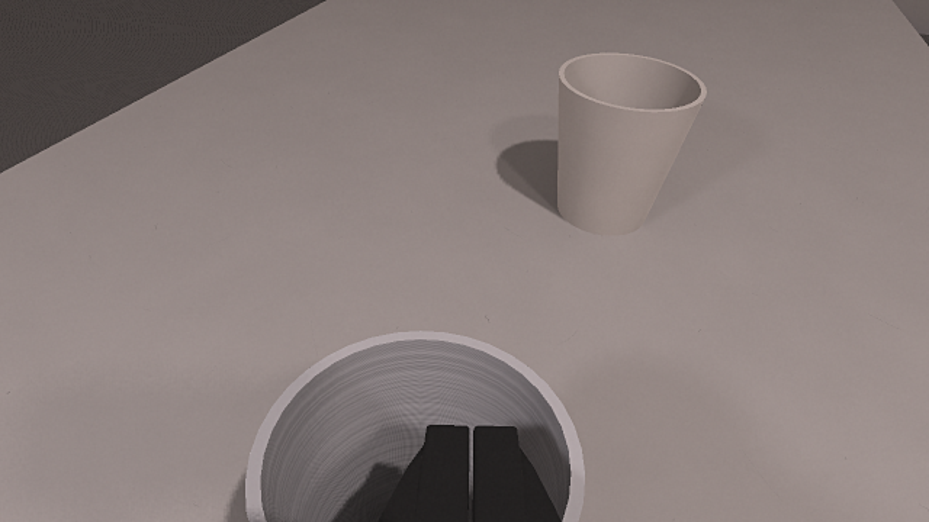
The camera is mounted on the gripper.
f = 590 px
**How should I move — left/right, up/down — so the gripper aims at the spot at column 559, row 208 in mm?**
Right 56mm, then up 10mm.

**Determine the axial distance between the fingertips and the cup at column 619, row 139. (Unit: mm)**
~206mm.

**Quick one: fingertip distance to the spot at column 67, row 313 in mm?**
~261mm.

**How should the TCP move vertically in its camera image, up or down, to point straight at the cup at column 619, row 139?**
Up.

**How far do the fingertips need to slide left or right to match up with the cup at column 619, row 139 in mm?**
Right 78mm.

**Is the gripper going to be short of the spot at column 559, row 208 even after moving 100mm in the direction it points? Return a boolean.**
True

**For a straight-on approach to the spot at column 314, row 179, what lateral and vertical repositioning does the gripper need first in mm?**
Left 111mm, then up 26mm.

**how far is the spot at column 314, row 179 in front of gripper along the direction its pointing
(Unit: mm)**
~285mm.

